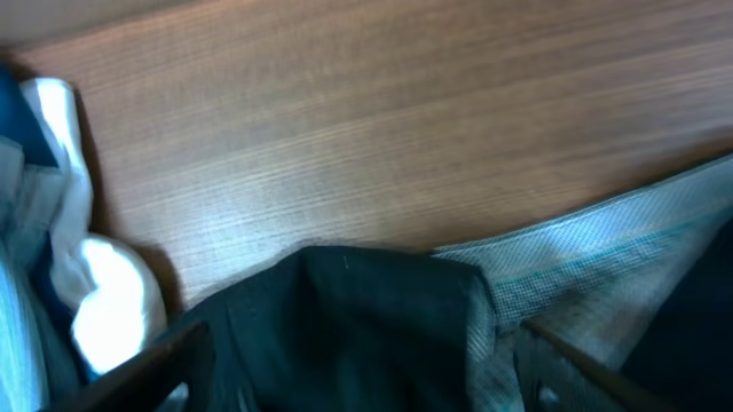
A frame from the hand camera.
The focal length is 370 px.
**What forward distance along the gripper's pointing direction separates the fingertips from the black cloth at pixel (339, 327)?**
6.4 cm along the approach axis.

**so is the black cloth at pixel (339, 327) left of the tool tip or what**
Yes.

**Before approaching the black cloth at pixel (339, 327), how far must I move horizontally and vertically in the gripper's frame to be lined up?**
It's 1.2 cm left and 5.8 cm down.

